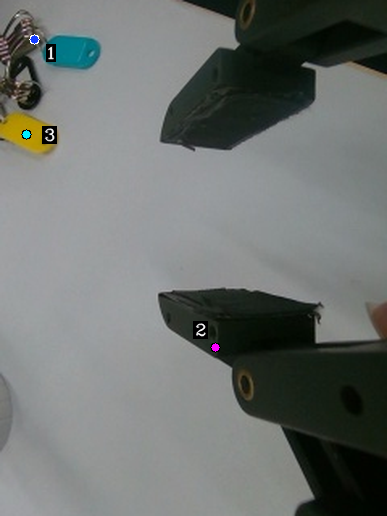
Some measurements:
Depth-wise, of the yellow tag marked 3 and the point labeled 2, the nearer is the point labeled 2.
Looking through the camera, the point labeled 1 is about 244 millimeters away.
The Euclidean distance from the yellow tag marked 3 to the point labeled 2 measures 217 millimeters.
